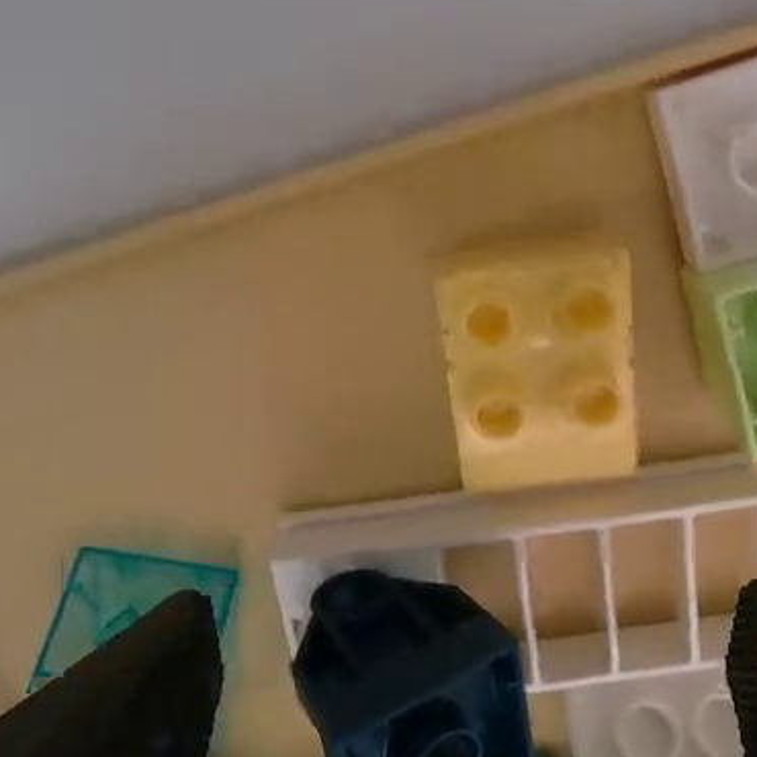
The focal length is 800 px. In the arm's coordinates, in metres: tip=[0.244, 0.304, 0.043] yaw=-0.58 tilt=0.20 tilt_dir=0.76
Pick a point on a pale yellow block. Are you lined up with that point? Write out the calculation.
Pale yellow block: pixel (543, 365)
Going straight down, the gripper lands at: (463, 461)
Error right in the image ≈ 0.013 m
Error up in the image ≈ 0.018 m
Image right, in the arm's axes = (cos(yaw), sin(yaw)) = (cos(-0.58), sin(-0.58)) = (0.836, -0.548)
Image up, in the arm's axes = (-sin(yaw), cos(yaw)) = (0.548, 0.836)
Move = error right · image right + error up · image up = 0.013 · (0.836, -0.548) + 0.018 · (0.548, 0.836) = (0.021, 0.008) m
Goal = tip + move = (0.244, 0.304) + (0.021, 0.008) = (0.265, 0.312) m
Length of the move = √(0.021² + 0.008²) = 0.022 m
Lined up (within 0.02 m)? 0.022 ≥ 0.02, so no
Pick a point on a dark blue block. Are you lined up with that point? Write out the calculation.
Dark blue block: pixel (426, 702)
Going straight down, the gripper lands at: (463, 461)
Error right in the image ≈ -0.007 m
Error up in the image ≈ -0.031 m
Image right, in the arm's axes = (cos(yaw), sin(yaw)) = (cos(-0.58), sin(-0.58)) = (0.836, -0.548)
Image up, in the arm's axes = (-sin(yaw), cos(yaw)) = (0.548, 0.836)
Move = error right · image right + error up · image up = -0.007 · (0.836, -0.548) + (-0.031) · (0.548, 0.836) = (-0.023, -0.022) m
Goal = tip + move = (0.244, 0.304) + (-0.023, -0.022) = (0.221, 0.282) m
Length of the move = √((-0.023)² + (-0.022)²) = 0.032 m
Lined up (within 0.02 m)? 0.032 ≥ 0.02, so no
